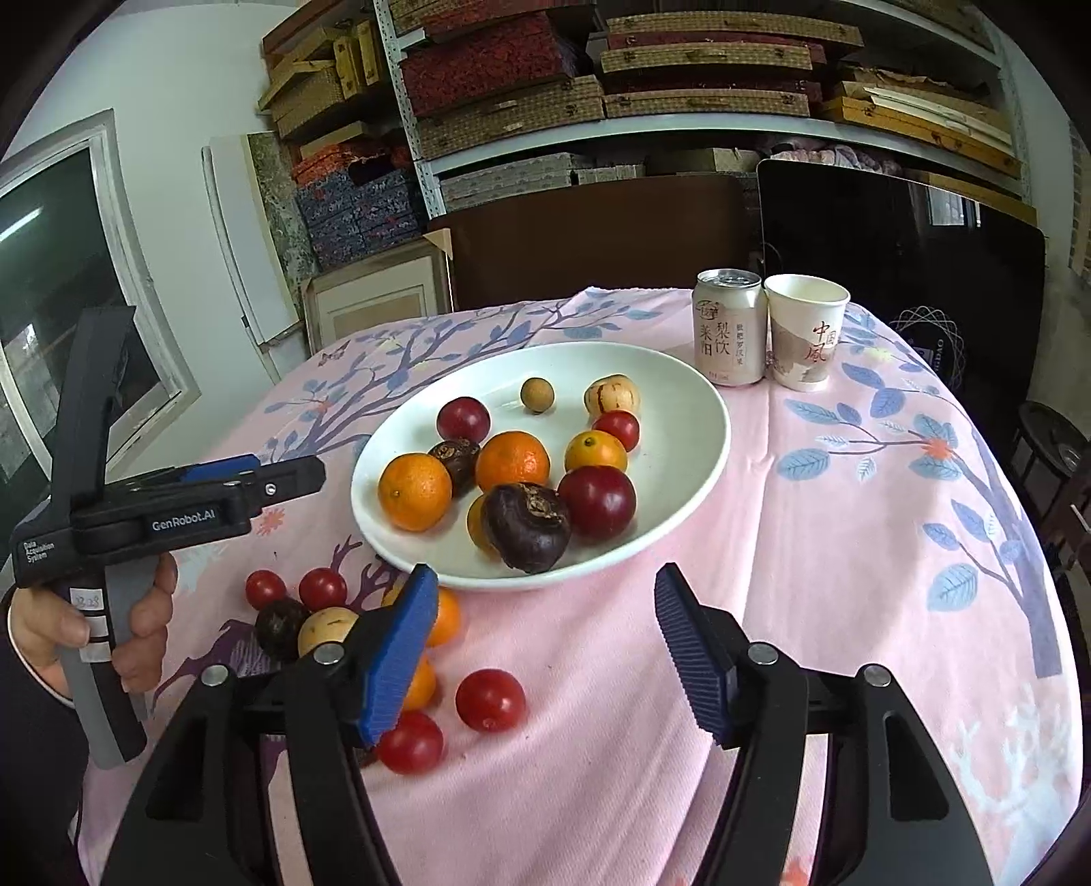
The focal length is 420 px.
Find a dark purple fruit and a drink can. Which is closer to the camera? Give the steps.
Dark purple fruit: pixel (526, 527), depth: about 17.8 cm
Drink can: pixel (729, 326), depth: about 29.0 cm
Depths: 17.8 < 29.0
Closer to the camera: dark purple fruit
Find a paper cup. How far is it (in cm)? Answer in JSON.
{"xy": [807, 331], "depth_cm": 26.0}
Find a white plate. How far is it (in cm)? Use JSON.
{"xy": [689, 437], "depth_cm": 26.0}
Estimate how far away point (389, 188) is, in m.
1.09
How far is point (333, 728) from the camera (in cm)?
5.3
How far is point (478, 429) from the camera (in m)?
0.30
